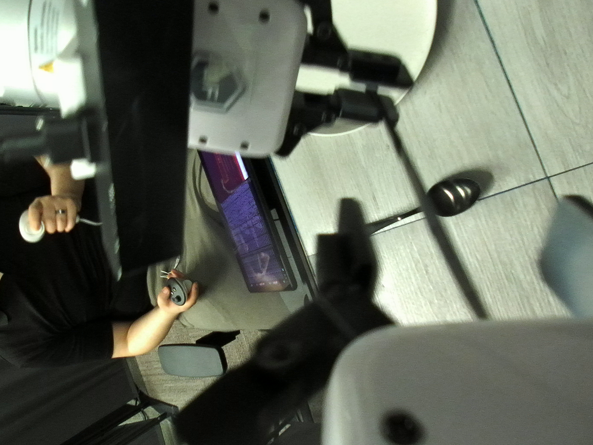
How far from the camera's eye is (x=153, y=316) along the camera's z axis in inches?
44.26

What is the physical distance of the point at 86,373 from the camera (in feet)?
7.284

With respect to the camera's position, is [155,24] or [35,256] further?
[35,256]

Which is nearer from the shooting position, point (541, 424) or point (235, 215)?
point (541, 424)

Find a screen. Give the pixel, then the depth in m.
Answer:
[247,223], 0.706 m

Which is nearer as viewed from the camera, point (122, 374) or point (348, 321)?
point (348, 321)

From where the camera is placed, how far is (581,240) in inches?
5.58

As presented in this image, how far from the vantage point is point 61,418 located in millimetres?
2062

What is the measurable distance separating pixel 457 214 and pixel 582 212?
0.364 metres

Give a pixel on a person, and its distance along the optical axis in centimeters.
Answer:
(33,272), 101.2 centimeters

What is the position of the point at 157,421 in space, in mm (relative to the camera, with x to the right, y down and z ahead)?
(-741, 1056, 2341)

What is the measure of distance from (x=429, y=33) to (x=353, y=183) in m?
0.190

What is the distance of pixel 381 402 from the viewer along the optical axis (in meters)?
0.073

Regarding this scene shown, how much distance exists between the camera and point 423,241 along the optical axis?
0.537 m

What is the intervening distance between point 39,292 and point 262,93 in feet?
3.236

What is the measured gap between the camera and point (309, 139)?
59.4 cm

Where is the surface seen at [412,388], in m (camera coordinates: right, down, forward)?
(0.019, 0.027, 0.075)

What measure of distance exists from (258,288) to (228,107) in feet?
1.752

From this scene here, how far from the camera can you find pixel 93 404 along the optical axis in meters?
2.203
